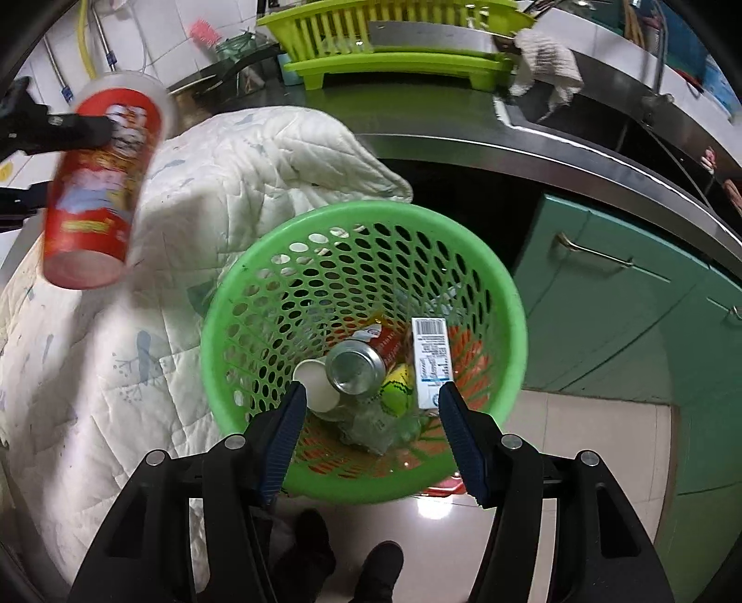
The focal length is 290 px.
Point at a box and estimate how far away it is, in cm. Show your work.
Pixel: (430, 358)
Opposite edges: (413, 367), (452, 362)
Apparent size = √((452 − 413)² + (367 − 362)²) = 39 px
Real size ≈ 4.3 cm
Depth = focal length × real size ÷ apparent size = 290 × 4.3 ÷ 39 = 32.0 cm
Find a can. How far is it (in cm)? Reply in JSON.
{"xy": [354, 365], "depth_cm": 28.2}
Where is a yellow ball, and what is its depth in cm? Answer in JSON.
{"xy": [396, 387], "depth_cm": 32.8}
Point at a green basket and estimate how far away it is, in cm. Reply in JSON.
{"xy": [222, 297], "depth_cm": 24.3}
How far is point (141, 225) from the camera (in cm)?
22.0
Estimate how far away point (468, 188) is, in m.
0.301
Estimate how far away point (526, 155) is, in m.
0.218
